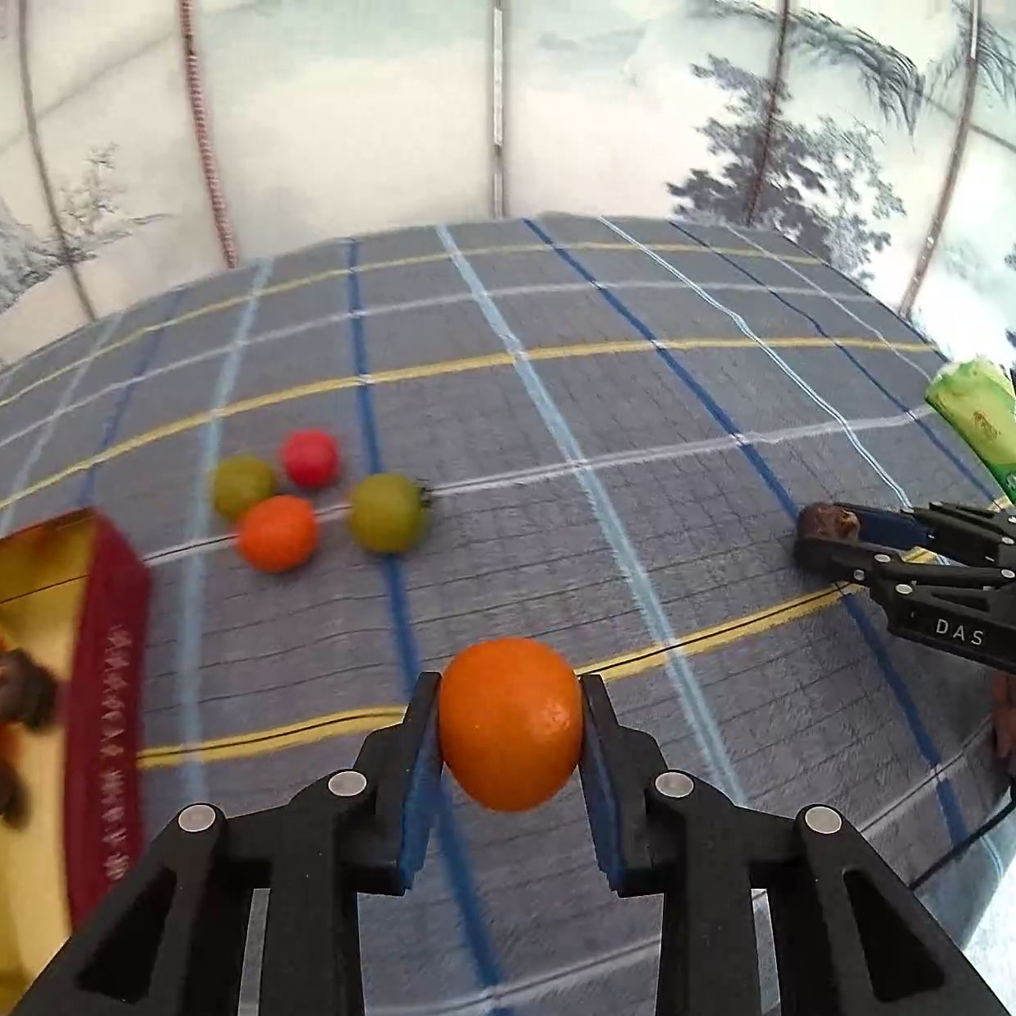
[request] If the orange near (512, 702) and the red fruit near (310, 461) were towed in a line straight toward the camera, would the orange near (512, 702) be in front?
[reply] Yes.
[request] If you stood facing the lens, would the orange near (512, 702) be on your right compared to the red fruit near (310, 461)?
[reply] No.
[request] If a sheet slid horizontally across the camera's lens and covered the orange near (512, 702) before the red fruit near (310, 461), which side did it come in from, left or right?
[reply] Right.
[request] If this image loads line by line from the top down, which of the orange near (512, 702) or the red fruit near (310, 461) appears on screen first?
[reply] The red fruit.
